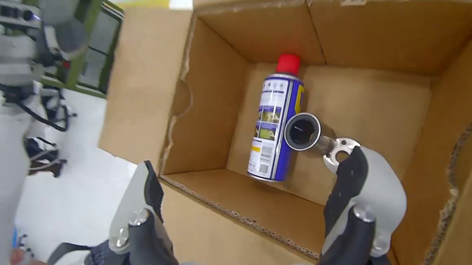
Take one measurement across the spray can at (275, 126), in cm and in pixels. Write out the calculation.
Actual span ≈ 19.8 cm
Opposite edges: (265, 180), (290, 54)
Span in the image = √((290 − 265)² + (180 − 54)²) = 128 px
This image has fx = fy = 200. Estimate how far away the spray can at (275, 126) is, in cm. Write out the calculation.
Depth = focal length × actual span ÷ span in the image = 200 × 19.8 ÷ 128 = 30.9 cm
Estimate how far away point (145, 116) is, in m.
0.277
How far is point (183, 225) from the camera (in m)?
0.235
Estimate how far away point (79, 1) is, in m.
1.213
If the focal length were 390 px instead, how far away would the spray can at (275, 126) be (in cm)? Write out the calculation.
Depth = focal length × actual span ÷ span in the image = 390 × 19.8 ÷ 128 = 60.3 cm
